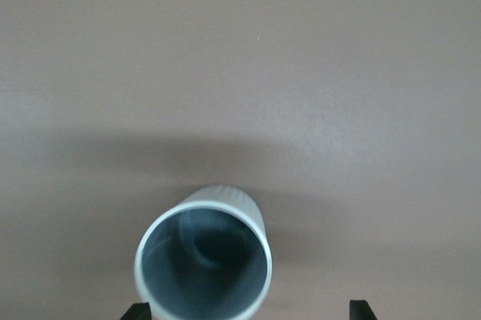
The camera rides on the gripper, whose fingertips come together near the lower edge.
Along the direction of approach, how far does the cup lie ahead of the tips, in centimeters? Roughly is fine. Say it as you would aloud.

thirteen centimetres

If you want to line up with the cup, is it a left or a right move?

left

